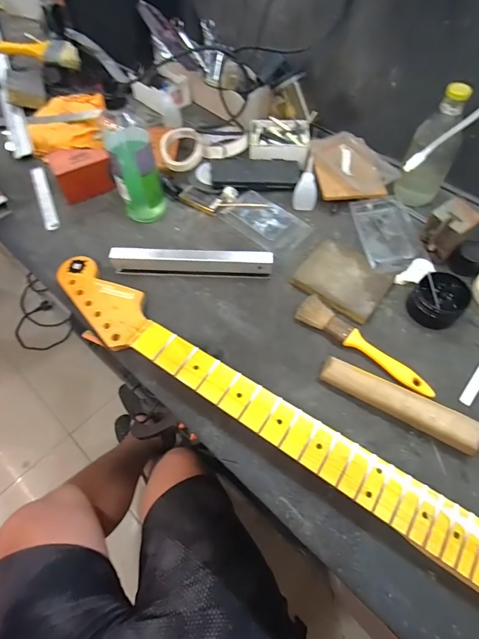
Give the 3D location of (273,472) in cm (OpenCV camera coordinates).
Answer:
(3.8, 16.8, 39.8)

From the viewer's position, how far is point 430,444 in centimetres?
41.3

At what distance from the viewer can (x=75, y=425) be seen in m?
1.187

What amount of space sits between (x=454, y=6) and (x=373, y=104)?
15.5 centimetres

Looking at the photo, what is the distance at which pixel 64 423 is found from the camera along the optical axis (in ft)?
3.871

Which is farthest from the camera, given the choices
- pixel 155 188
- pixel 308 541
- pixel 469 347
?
pixel 155 188

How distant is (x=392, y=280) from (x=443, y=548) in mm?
325

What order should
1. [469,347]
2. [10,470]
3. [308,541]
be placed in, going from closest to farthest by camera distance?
[308,541] < [469,347] < [10,470]

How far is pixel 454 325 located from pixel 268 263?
26.6cm

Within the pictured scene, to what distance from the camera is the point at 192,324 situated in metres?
0.497

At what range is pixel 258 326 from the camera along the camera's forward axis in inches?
19.54

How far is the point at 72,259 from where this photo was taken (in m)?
0.540

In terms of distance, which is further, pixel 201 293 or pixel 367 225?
pixel 367 225

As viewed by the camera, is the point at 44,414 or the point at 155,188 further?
the point at 44,414

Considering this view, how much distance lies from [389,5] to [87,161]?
512 millimetres

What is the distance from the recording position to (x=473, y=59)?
0.504 m

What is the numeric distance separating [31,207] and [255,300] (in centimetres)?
42.7

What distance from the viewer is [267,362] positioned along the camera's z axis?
1.531ft

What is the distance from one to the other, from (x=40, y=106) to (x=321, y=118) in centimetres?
58.6

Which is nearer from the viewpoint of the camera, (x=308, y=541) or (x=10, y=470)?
(x=308, y=541)

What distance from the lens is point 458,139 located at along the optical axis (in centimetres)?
51.9

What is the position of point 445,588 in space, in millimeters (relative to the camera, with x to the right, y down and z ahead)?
(198, 257, 346)

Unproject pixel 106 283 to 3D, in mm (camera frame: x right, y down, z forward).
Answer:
(-187, -51, 509)
